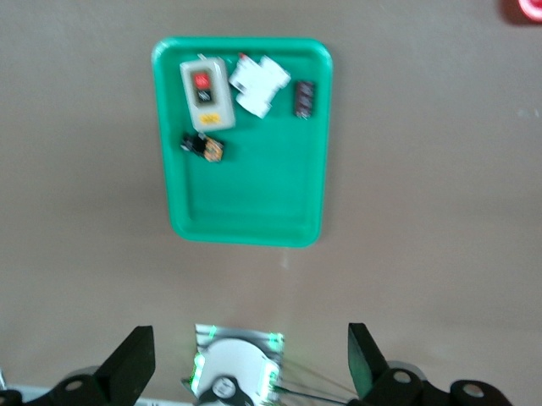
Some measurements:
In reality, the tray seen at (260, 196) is 26.3 cm wide.
